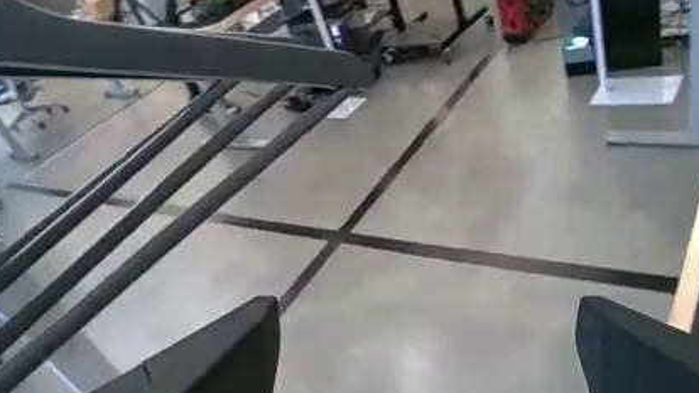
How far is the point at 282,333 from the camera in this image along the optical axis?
6.820 feet

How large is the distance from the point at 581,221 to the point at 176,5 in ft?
8.84

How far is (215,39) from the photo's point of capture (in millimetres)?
248

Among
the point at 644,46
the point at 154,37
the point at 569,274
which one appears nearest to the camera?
the point at 154,37

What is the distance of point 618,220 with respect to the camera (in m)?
1.96

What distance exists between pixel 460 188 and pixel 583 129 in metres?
0.65

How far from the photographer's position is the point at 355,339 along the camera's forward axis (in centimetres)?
192.2

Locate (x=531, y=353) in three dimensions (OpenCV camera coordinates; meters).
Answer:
(0.554, 0.479, 1.618)

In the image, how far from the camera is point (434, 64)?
3737 millimetres

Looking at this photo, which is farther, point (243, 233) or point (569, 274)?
point (243, 233)

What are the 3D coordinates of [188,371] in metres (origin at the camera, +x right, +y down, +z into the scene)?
(-0.021, 0.023, 0.072)

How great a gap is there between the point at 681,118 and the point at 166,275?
8.157ft

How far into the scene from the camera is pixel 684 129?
2.24m

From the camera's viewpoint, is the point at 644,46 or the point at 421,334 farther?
the point at 644,46

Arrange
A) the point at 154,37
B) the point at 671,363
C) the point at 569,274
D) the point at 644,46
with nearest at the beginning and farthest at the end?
1. the point at 671,363
2. the point at 154,37
3. the point at 569,274
4. the point at 644,46

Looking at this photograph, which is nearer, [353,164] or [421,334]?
[421,334]

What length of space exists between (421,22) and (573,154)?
221.9 centimetres

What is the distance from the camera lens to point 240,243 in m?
2.72

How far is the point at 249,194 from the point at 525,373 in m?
1.95

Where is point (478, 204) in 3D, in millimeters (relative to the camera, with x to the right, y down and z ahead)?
(553, 38, 2316)

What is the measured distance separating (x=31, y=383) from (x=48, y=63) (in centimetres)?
265.8

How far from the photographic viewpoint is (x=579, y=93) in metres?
2.78

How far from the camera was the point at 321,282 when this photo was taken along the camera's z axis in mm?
2252
